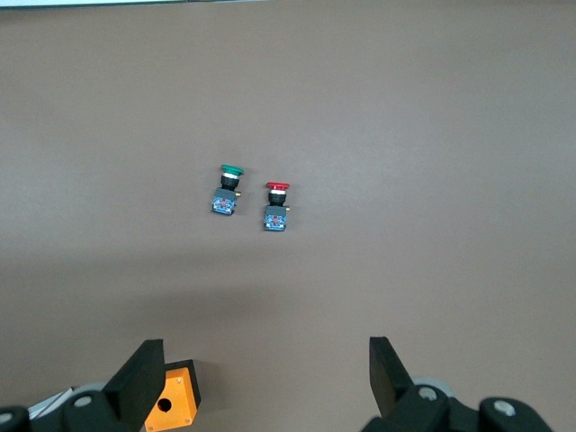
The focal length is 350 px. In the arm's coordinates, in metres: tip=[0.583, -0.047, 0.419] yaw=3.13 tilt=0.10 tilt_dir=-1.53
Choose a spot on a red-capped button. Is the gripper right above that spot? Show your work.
Red-capped button: at (276, 202)
Spot straight below the gripper: (283, 248)
Offset right in the image ≈ -0.009 m
Offset up in the image ≈ 0.077 m
Image right, in the arm's axes = (cos(yaw), sin(yaw)) = (cos(3.13), sin(3.13)) = (-1.000, 0.012)
Image up, in the arm's axes = (-sin(yaw), cos(yaw)) = (-0.012, -1.000)
Move = offset right × image right + offset up × image up = -0.009 × (-1.000, 0.012) + 0.077 × (-0.012, -1.000) = (0.008, -0.077) m
Goal = tip + move = (0.583, -0.047) + (0.008, -0.077) = (0.591, -0.124) m
Length of the move = √(0.008² + (-0.077)²) = 0.077 m
Lined up (within 0.02 m)? 0.077 ≥ 0.02, so no
